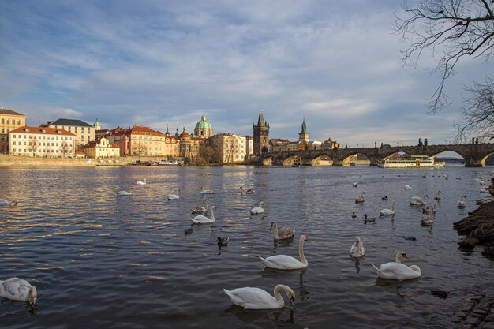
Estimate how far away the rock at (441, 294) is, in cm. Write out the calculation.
Edges: (430, 292), (449, 293)
Physical span ≈ 39.9 cm
Span in the image = √((449 − 430)² + (293 − 292)²) = 19 px
Focal length ≈ 350 px
Distance from the camera = focal length × physical span ÷ span in the image = 350 × 39.9 ÷ 19 = 735.0 cm
